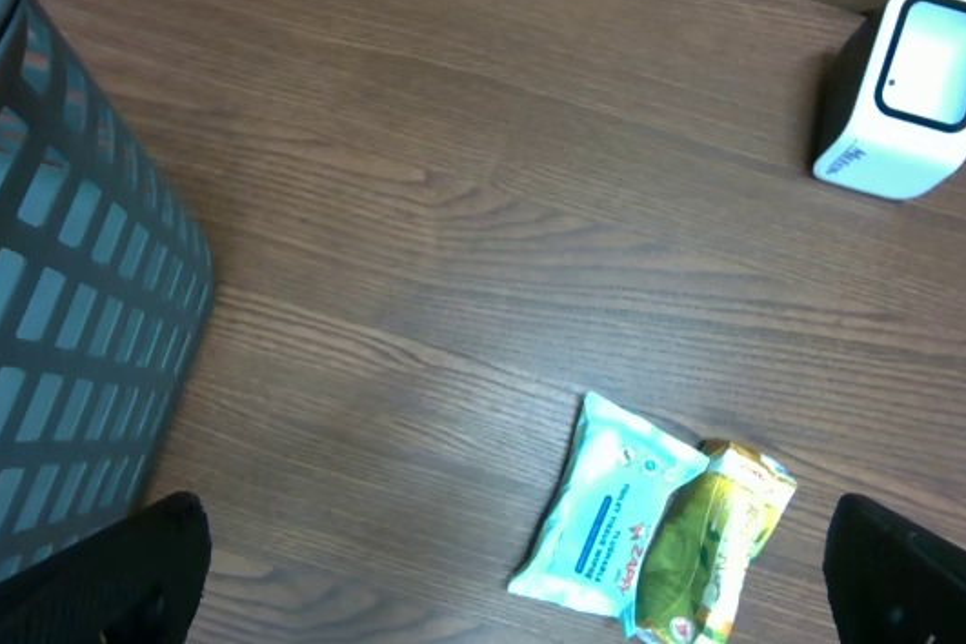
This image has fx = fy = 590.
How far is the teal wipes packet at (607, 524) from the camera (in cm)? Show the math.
Real size: about 12.3 cm
Edge pixels: (574, 608), (649, 422)
Size in pixels = sqrt((649 - 574)^2 + (608 - 422)^2) = 201 px
Depth = focal length * real size / size in pixels = 590 * 12.3 / 201 = 36.1 cm
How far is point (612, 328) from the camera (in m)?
0.42
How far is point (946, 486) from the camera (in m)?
0.42
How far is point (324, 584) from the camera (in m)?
0.37
